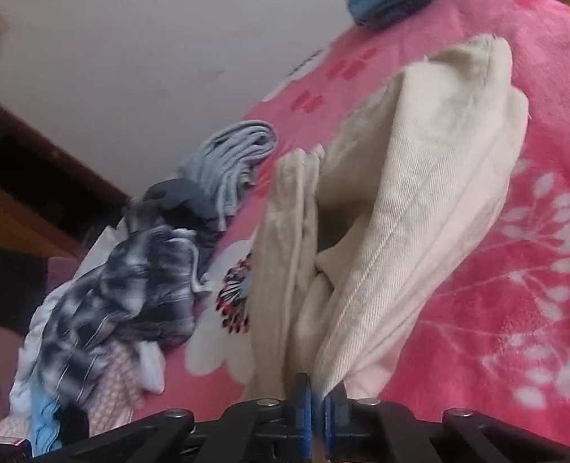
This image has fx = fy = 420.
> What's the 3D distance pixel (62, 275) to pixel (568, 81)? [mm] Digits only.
1056
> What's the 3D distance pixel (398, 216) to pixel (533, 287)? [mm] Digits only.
156
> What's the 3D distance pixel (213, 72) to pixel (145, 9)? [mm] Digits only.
393
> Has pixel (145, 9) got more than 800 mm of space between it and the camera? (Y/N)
Y.
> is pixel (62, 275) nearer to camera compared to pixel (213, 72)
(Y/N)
Y.
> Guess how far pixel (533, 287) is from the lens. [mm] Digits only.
223
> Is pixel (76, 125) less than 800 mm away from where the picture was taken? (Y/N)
N.
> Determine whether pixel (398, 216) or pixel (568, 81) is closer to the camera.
pixel (398, 216)
